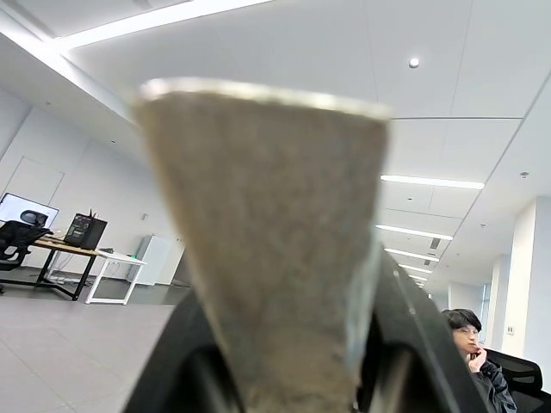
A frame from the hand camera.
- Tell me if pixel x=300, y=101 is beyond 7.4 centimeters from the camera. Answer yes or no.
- No
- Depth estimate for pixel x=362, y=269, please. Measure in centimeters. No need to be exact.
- Pixel x=362, y=269 appears at a camera distance of 5 centimeters.
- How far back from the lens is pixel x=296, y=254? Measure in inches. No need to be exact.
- Along the camera's viewing axis, pixel x=296, y=254 is 2 inches out.
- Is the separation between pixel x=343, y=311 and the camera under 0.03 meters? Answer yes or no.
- No
